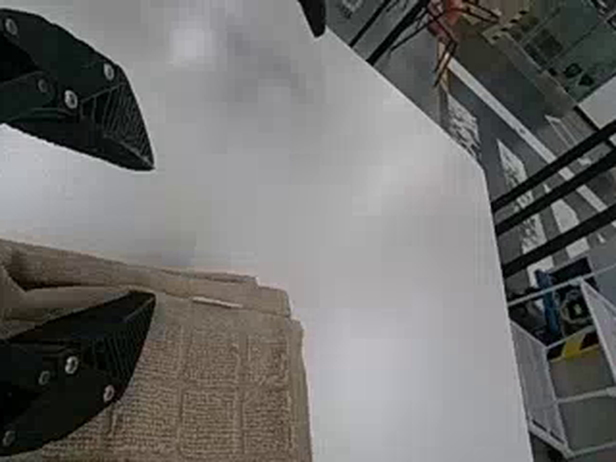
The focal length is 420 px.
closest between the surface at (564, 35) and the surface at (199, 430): the surface at (199, 430)
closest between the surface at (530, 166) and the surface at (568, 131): the surface at (530, 166)
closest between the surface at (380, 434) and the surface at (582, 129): the surface at (380, 434)
